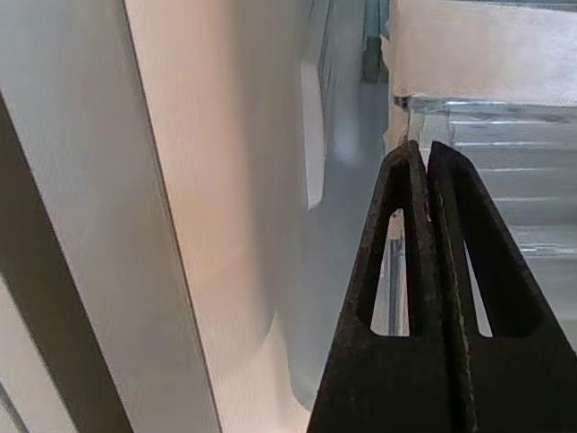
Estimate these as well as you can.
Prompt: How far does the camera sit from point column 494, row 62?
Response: 10.3 cm

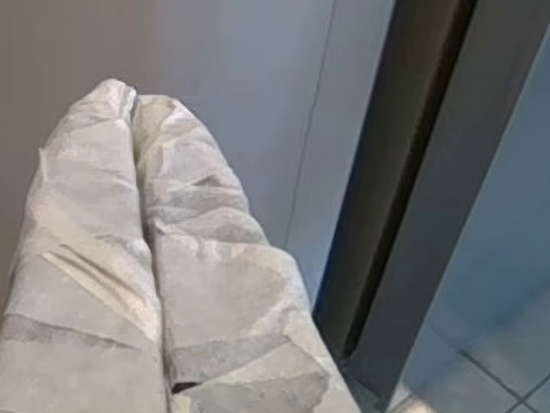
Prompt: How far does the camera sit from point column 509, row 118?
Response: 67.2 cm

